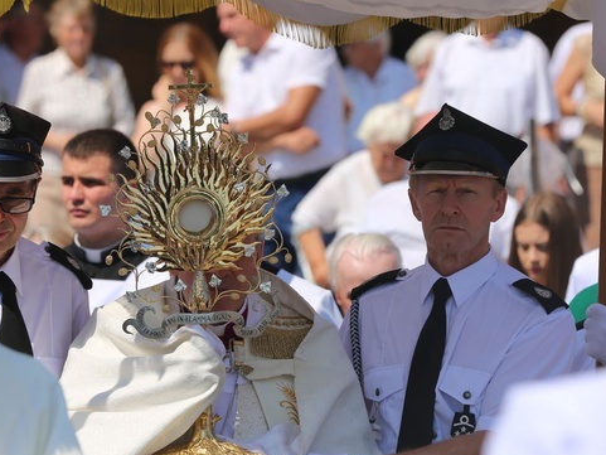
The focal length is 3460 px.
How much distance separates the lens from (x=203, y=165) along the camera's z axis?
33.6ft

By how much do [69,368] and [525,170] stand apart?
353 inches

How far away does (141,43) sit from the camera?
26000 millimetres

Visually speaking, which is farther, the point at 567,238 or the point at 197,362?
the point at 567,238

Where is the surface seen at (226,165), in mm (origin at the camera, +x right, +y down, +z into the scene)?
(-228, -183, 10263)

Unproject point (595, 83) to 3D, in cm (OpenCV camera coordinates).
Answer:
(167, -82, 1976)

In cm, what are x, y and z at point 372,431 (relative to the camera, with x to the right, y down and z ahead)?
(21, 62, 1052)

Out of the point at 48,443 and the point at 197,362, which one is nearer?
the point at 48,443

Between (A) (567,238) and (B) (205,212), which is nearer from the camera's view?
(B) (205,212)

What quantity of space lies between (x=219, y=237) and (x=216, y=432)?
1.92ft

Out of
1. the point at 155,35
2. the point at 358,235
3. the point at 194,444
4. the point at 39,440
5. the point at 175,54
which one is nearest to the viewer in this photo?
the point at 39,440

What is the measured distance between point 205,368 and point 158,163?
0.90m

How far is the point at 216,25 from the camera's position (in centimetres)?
2524

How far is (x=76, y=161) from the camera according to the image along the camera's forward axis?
44.5 feet

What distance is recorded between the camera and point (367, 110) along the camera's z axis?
2129 centimetres

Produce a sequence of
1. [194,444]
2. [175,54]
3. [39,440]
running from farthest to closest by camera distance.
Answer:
[175,54], [194,444], [39,440]

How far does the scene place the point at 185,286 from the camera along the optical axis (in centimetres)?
1018

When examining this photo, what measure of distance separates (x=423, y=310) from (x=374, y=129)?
23.4 feet

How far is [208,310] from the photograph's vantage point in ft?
33.3

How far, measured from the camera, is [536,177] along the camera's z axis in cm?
1897

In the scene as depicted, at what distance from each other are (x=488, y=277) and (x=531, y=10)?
1484 millimetres

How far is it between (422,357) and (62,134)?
947 centimetres

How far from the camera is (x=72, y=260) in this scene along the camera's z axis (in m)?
11.4
